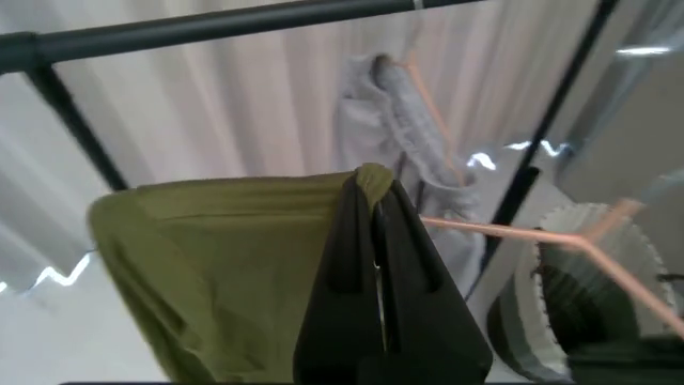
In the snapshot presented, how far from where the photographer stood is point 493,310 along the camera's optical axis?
46.60 inches

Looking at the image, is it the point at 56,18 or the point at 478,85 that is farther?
the point at 478,85

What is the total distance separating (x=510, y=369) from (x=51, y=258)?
1.734 m

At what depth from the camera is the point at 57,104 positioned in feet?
1.147

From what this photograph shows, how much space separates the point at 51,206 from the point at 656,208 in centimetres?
227.4

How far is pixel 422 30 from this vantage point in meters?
1.164

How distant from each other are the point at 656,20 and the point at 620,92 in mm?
262

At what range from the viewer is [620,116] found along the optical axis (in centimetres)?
141.5

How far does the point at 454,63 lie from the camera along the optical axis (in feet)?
4.319

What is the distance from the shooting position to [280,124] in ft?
4.272

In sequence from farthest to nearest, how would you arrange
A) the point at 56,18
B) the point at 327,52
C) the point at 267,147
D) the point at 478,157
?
the point at 478,157 > the point at 267,147 > the point at 327,52 > the point at 56,18

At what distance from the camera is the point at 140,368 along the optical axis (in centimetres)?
118.7

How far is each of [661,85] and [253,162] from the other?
153.6cm

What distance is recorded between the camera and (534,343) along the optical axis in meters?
0.884

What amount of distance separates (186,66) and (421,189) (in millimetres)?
855

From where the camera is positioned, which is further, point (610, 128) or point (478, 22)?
point (610, 128)

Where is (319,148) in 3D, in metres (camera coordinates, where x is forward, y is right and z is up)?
(1.450, -0.087, 0.187)

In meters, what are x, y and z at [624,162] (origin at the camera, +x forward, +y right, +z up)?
(1.422, 1.171, 0.128)

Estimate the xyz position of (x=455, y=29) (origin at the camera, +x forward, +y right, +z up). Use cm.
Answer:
(119.9, 40.0, 56.6)

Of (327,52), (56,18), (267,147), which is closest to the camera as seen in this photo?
(56,18)

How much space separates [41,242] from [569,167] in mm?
2286

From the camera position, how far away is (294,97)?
1.226 m

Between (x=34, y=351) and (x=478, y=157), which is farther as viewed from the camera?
(x=478, y=157)
